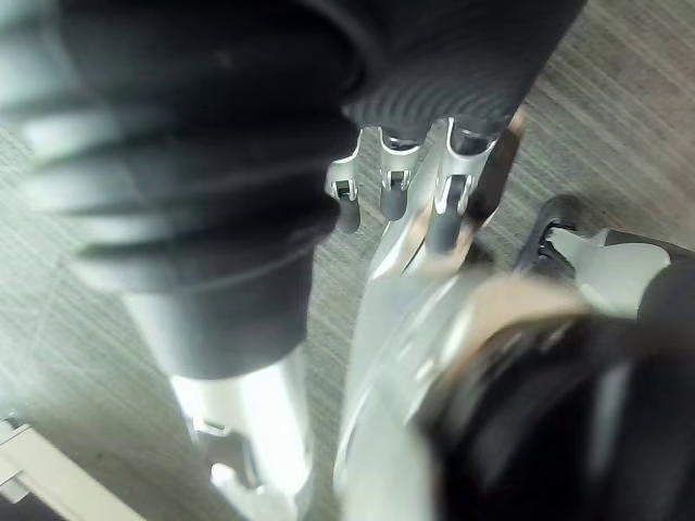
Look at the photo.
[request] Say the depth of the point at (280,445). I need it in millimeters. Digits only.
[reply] 83
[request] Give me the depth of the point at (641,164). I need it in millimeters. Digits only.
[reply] 468
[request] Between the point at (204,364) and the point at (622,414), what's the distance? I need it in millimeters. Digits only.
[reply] 103
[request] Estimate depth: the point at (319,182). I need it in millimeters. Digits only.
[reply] 63
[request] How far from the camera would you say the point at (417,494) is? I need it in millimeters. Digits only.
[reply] 91
